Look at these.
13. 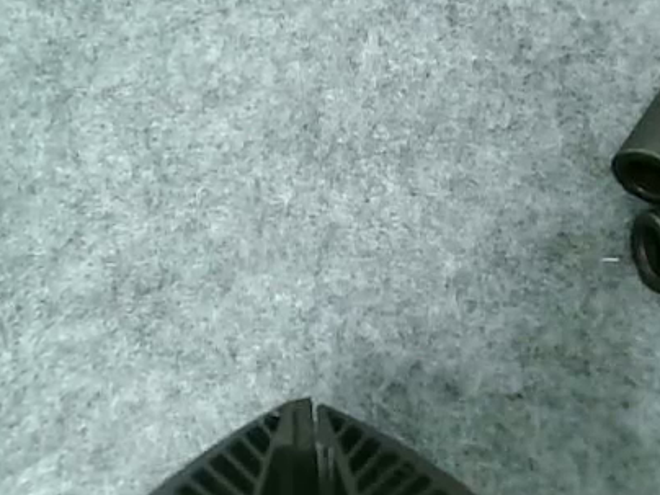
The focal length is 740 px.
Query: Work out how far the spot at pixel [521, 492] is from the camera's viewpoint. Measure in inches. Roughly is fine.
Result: roughly 6 in
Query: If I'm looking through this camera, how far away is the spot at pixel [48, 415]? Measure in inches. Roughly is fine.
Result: roughly 6 in
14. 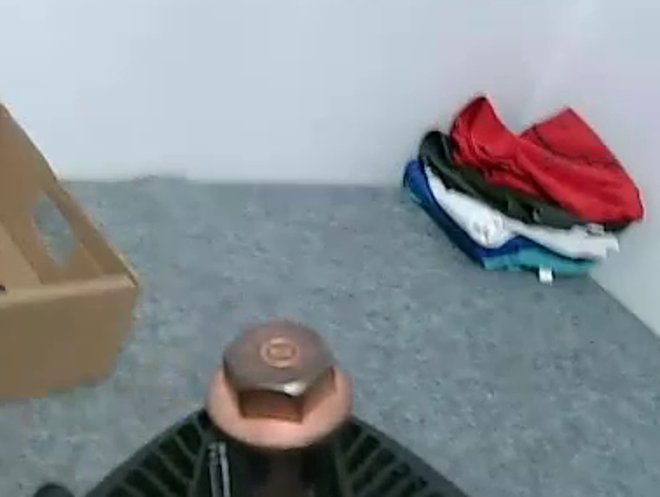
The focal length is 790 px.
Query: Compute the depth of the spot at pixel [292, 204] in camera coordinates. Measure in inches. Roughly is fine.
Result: roughly 26 in
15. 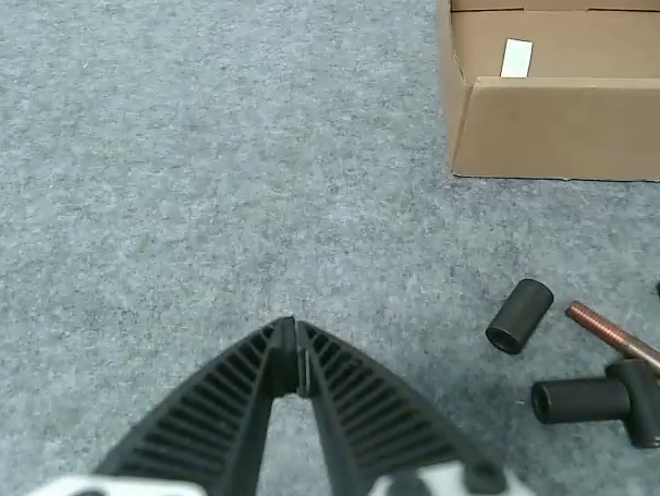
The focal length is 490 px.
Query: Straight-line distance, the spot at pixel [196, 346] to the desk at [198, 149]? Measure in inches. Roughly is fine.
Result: roughly 5 in
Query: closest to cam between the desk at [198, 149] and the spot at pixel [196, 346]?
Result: the spot at pixel [196, 346]
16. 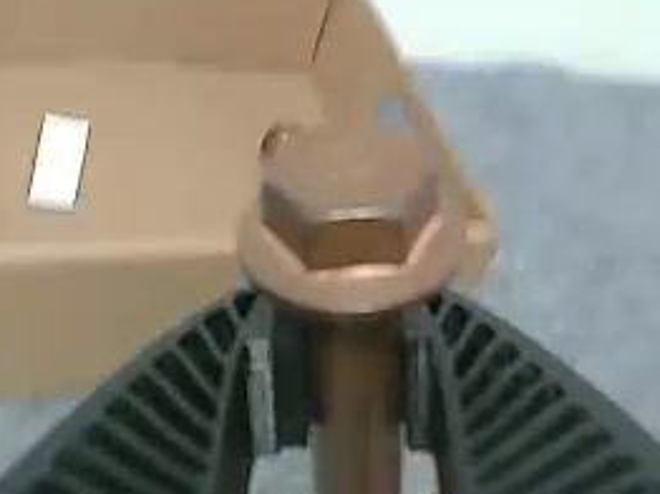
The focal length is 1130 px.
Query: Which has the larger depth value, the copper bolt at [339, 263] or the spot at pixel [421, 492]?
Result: the spot at pixel [421, 492]
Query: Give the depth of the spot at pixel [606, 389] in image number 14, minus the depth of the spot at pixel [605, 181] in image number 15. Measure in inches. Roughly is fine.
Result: 12 in
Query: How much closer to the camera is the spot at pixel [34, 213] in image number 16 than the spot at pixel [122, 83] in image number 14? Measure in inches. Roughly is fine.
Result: 4 in
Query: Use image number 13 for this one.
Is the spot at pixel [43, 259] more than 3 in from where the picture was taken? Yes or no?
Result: yes
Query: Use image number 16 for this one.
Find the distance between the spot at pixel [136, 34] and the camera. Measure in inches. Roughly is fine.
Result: roughly 20 in
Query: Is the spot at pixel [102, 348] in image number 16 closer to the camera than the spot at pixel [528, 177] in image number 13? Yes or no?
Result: no
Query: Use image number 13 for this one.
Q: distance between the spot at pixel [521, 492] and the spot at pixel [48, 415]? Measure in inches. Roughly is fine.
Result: roughly 4 in
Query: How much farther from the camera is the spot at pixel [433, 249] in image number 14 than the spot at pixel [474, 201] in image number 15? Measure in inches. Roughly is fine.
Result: 16 in
